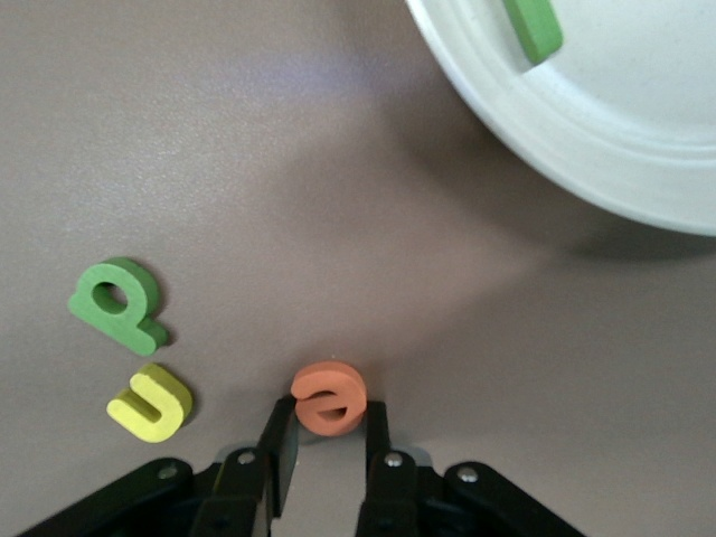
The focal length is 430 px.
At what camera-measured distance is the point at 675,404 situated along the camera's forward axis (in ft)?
0.489

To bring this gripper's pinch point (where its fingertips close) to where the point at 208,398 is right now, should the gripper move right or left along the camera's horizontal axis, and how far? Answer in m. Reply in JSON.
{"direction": "left", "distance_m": 0.045}

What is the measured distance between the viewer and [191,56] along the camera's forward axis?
5.05 inches

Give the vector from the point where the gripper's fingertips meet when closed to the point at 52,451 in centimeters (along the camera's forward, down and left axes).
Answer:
(0.2, 1.0, 10.8)

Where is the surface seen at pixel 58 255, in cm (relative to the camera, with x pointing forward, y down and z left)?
(14.6, -0.5, 10.3)

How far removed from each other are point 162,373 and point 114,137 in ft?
0.265

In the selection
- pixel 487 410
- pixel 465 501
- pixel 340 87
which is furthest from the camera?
pixel 487 410

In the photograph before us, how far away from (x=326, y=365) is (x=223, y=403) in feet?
0.140

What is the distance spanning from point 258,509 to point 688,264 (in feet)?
0.475

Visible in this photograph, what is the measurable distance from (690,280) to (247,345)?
0.148 m

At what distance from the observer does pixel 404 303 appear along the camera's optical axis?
0.145 metres

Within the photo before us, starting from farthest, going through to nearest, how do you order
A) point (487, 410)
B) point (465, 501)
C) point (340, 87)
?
point (487, 410) > point (340, 87) > point (465, 501)

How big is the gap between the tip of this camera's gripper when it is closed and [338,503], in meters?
0.031

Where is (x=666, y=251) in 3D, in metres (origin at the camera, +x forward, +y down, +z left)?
(0.136, -0.006, -0.097)

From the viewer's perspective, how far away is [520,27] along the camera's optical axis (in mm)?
114

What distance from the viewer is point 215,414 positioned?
15.8 cm

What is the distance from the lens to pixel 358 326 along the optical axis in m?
0.147

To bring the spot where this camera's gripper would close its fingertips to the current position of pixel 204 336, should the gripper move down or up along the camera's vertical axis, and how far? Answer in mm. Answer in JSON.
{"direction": "up", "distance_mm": 37}

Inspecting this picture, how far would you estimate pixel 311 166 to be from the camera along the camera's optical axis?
13.4cm

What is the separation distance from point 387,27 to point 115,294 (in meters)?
0.123

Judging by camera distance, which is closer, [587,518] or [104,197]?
[104,197]

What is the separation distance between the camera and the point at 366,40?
0.408ft

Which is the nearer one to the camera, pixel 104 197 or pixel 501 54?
pixel 501 54

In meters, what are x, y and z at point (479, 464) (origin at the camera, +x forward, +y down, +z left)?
(0.111, 0.050, -0.031)

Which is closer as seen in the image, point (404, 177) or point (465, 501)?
point (465, 501)

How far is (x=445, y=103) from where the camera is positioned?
12.8cm
